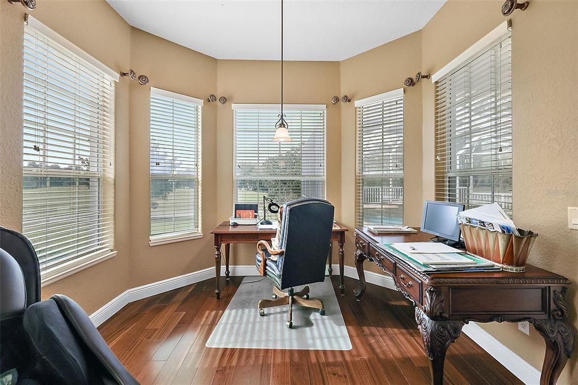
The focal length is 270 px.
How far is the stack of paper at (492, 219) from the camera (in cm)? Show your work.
Edges: (458, 219), (519, 233)
Actual size ≈ 35.7 cm
Size in the image = √((519 - 458)² + (233 - 219)²) = 63 px
Depth = focal length × actual size / size in the image = 270 × 35.7 / 63 = 153.0 cm
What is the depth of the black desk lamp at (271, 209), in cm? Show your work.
Edges: (265, 195), (262, 224)
Actual size ≈ 35.3 cm
Size in the image = √((265 - 262)² + (224 - 195)²) = 29 px
Depth = focal length × actual size / size in the image = 270 × 35.3 / 29 = 328.7 cm
